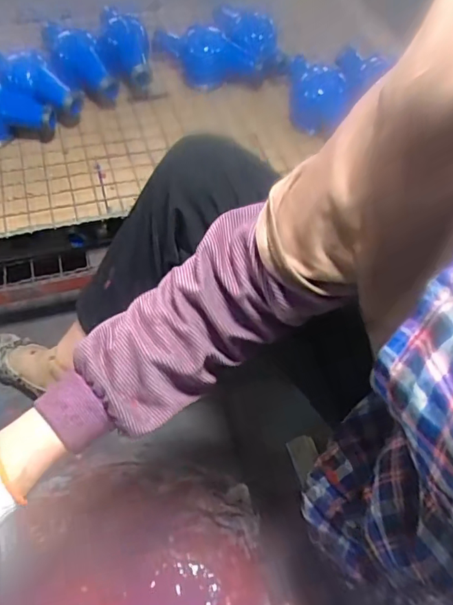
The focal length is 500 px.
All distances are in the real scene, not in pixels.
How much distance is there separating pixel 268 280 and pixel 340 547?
0.294m

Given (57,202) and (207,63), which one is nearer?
(57,202)

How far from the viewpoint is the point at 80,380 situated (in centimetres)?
35.8

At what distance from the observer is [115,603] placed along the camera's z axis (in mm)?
611

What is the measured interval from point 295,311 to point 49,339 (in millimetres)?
687

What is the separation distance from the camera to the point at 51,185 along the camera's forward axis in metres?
0.768

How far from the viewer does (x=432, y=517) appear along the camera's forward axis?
37.1cm

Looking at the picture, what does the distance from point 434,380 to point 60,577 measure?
1.838ft

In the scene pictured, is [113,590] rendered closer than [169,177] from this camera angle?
No

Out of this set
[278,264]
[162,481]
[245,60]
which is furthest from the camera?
[245,60]

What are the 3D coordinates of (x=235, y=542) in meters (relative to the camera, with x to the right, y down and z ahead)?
(0.011, 0.332, 0.678)

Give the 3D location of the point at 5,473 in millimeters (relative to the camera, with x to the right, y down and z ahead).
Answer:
(-154, 119, 329)

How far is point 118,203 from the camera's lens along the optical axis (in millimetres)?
755

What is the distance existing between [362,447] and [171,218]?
282 mm

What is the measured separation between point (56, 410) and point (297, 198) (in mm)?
218

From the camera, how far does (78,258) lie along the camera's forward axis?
2.845ft

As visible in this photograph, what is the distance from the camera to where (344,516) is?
0.476 m

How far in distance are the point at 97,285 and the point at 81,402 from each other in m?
0.297

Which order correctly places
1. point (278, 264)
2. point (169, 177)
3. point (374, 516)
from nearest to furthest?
point (278, 264)
point (374, 516)
point (169, 177)

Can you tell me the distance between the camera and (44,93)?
0.820 metres

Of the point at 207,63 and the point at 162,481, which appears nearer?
the point at 162,481

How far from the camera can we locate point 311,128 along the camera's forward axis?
83.0cm

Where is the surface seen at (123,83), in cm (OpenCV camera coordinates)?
(-17.7, -37.1, 84.8)
